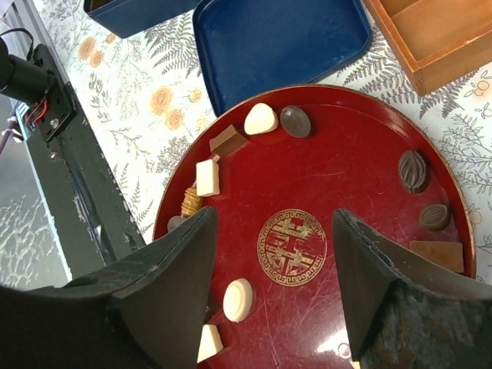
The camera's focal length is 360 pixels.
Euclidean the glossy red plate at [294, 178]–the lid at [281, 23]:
18 cm
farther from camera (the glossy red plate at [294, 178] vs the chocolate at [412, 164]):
the glossy red plate
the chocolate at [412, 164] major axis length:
3 cm
